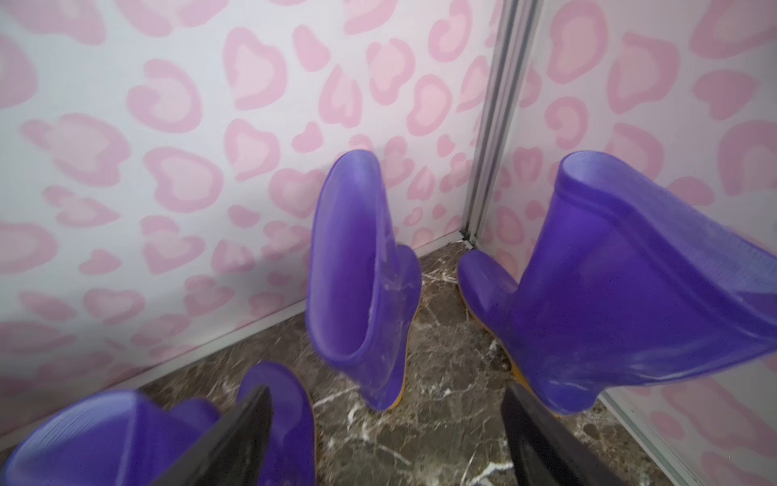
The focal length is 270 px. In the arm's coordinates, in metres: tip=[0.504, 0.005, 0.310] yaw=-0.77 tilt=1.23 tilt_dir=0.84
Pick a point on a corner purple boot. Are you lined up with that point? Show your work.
Corner purple boot: pixel (643, 299)
Going straight down, the gripper lands at: (409, 484)
Error right in the picture: about 0.164 m
Error up in the picture: about 0.073 m
Picture right, in the arm's axes = (cos(yaw), sin(yaw)) = (cos(-0.77), sin(-0.77)) = (0.718, -0.696)
Picture up, in the arm's axes = (-sin(yaw), cos(yaw)) = (0.696, 0.718)
Move = error right * picture right + error up * picture up = 0.164 * (0.718, -0.696) + 0.073 * (0.696, 0.718) = (0.169, -0.062) m
New position = tip + move = (0.504, 0.005) + (0.169, -0.062) = (0.673, -0.057) m
Distance to move = sqrt(0.169^2 + (-0.062)^2) = 0.180 m
Lined up (within 0.02 m)? 0.180 >= 0.02, so no
